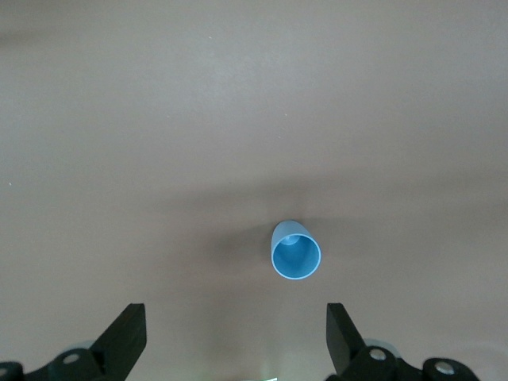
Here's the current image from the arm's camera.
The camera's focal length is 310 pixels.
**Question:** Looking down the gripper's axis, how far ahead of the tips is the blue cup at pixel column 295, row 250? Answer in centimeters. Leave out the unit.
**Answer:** 40.0

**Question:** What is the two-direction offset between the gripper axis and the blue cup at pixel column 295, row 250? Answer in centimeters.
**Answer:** right by 8.2 and down by 7.7

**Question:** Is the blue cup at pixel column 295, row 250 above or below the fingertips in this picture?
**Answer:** above

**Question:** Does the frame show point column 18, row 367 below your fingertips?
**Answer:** yes

